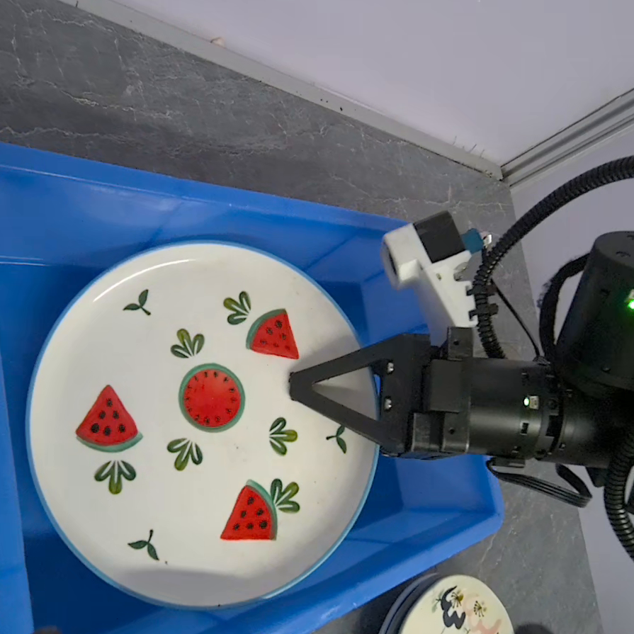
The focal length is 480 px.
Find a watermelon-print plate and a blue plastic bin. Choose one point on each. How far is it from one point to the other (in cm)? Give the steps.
Watermelon-print plate: at (203, 485), depth ≈ 28.5 cm
Blue plastic bin: at (47, 217), depth ≈ 25.9 cm
Offset in the image plane ≈ 16.2 cm
Depth offset = 28.5 - 25.9 = 2.6 cm
Straight-line distance = sqrt(offset in the image plane^2 + depth offset^2) = sqrt(16.2^2 + 2.6^2) = 16.4 cm
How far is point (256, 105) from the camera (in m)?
0.45
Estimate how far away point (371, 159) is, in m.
0.54
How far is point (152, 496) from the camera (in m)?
0.27
